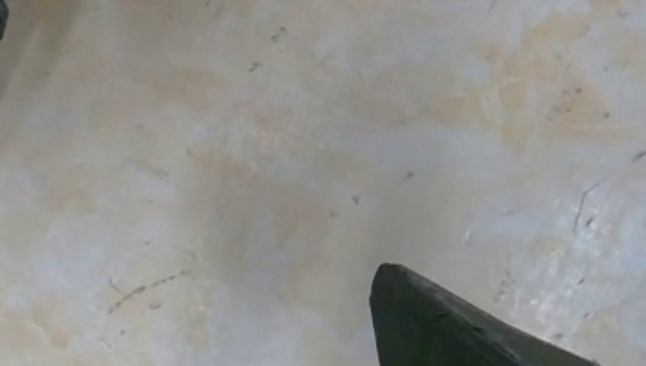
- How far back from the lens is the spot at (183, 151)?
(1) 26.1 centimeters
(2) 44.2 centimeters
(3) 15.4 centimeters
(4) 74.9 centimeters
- 1
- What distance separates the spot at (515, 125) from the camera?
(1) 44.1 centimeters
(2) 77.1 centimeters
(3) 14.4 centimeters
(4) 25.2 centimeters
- 4
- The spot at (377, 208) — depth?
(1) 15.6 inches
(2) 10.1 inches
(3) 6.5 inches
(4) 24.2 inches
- 2
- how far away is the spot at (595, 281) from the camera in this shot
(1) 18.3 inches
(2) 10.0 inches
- 2
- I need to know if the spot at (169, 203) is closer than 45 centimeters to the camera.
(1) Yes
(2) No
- 1
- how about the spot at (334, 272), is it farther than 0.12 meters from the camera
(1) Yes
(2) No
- 1
